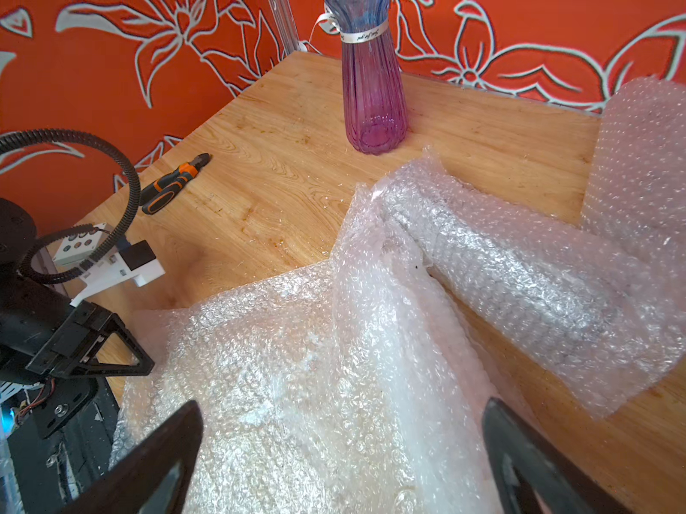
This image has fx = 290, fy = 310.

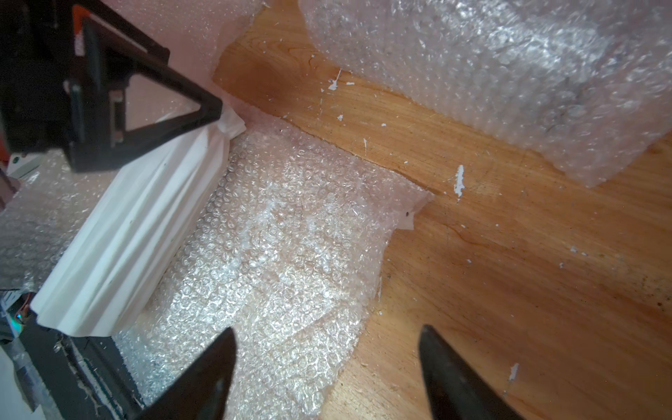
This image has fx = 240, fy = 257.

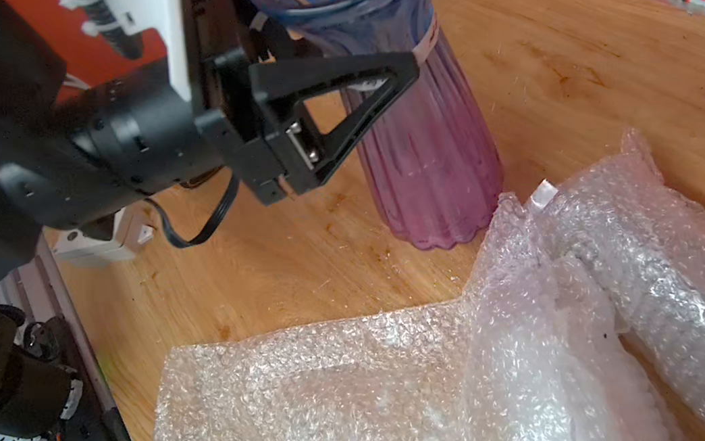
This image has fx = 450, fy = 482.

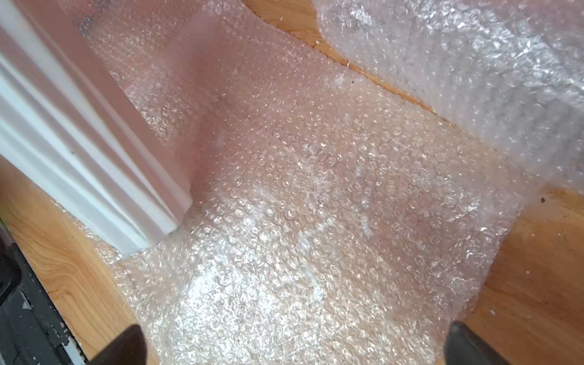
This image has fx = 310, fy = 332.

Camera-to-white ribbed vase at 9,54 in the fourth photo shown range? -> About 17.4 centimeters
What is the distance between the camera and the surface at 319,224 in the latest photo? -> About 27.1 centimeters
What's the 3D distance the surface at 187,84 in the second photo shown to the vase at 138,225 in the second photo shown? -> About 14.4 centimeters
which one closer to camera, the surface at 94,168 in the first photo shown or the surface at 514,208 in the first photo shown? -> The surface at 514,208 in the first photo shown
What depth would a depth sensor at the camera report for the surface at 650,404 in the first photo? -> About 25.5 centimeters
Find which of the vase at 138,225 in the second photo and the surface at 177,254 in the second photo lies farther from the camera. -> The surface at 177,254 in the second photo
